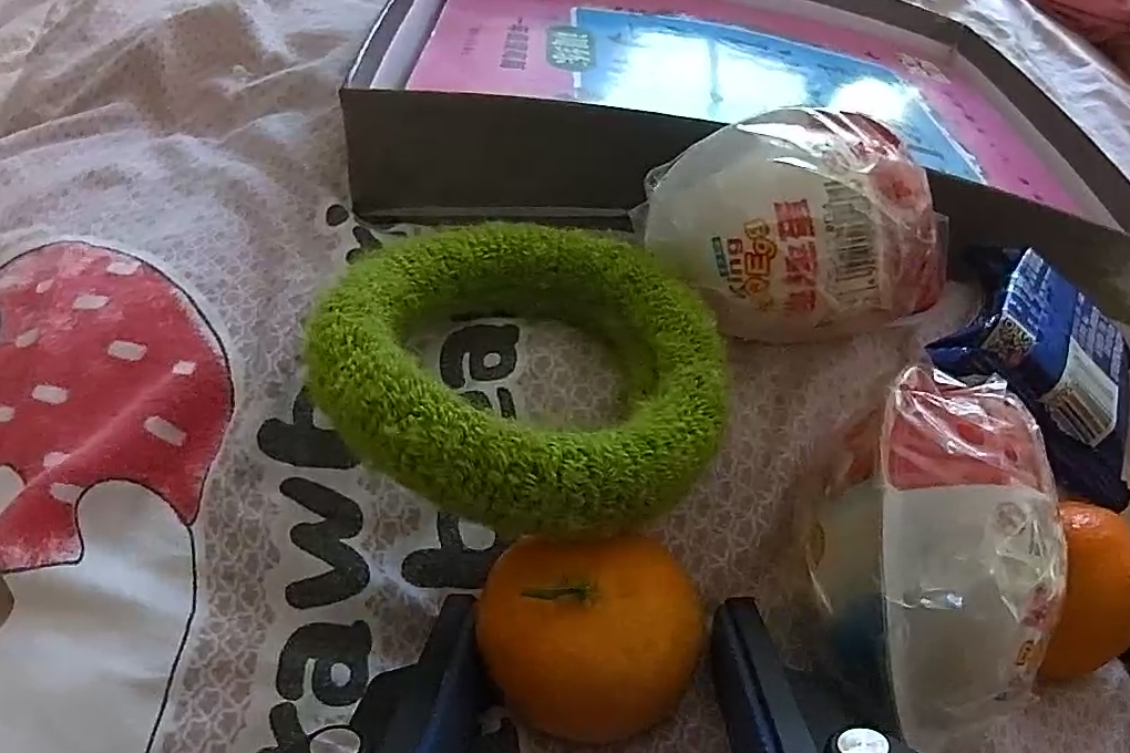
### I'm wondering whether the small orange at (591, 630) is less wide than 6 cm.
Yes.

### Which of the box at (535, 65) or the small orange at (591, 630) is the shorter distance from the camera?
small orange

